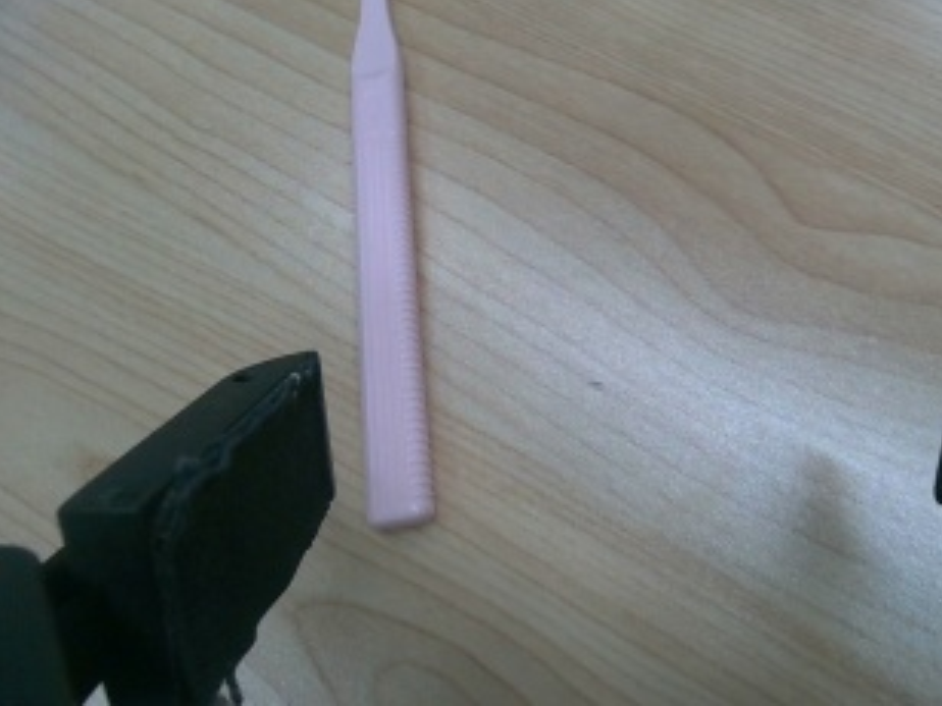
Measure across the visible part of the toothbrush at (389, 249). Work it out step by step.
True size ≈ 1.2 cm
Edge pixels: (359, 251), (414, 248)
Size in pixels = √((414 − 359)² + (251 − 248)²) = 55 px
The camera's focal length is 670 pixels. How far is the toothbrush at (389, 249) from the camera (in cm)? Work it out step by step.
Depth = focal length × true size ÷ size in pixels = 670 × 1.2 ÷ 55 = 14.6 cm
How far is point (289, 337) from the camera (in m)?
0.144
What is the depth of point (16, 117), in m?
0.170
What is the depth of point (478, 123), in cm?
15.8
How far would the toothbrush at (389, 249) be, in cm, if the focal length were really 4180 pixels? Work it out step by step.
Depth = focal length × true size ÷ size in pixels = 4180 × 1.2 ÷ 55 = 91.2 cm
